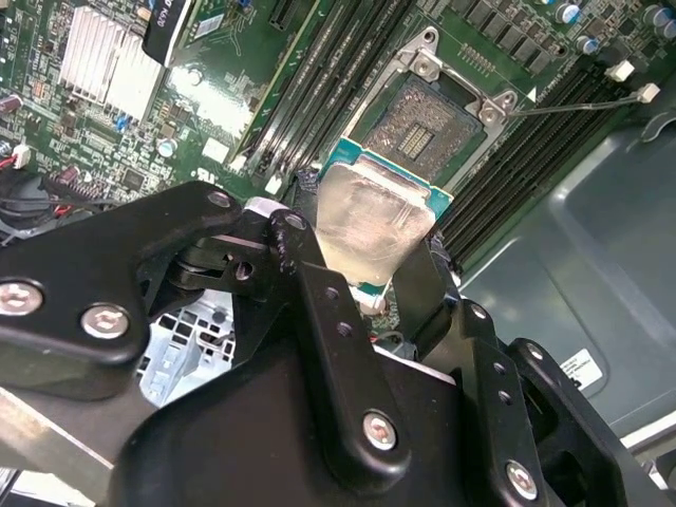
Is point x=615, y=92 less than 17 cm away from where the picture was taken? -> no
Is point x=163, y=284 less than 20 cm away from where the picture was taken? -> yes
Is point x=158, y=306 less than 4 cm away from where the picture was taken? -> no
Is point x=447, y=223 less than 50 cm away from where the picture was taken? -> yes
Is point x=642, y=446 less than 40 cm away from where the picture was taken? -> yes
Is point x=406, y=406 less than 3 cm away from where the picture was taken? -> no
